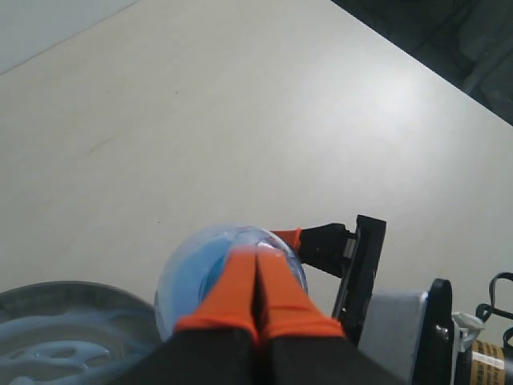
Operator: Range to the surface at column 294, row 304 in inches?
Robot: 3.4
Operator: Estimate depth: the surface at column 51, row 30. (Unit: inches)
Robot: 18.2
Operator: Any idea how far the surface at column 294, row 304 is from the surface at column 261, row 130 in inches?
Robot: 16.5
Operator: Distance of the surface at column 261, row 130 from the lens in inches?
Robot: 19.5
